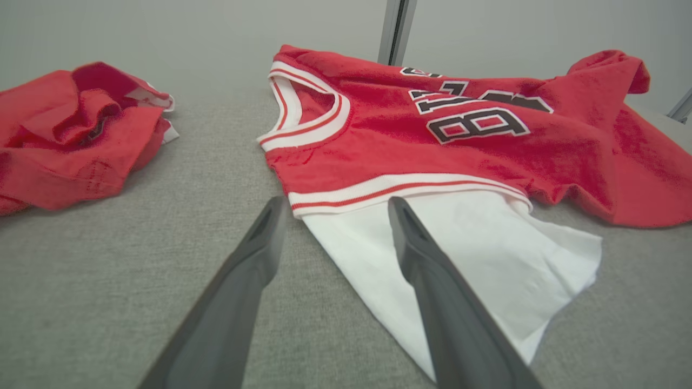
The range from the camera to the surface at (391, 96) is 9.5 inches.
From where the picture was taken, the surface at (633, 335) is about 5.3 inches away.
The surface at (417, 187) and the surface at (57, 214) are 8.9 inches apart.
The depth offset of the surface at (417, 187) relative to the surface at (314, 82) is -4.4 inches.
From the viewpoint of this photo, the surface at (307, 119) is 10.0 inches away.
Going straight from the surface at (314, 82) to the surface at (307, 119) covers 2.3 inches.
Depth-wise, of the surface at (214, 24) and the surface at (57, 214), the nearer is the surface at (57, 214).
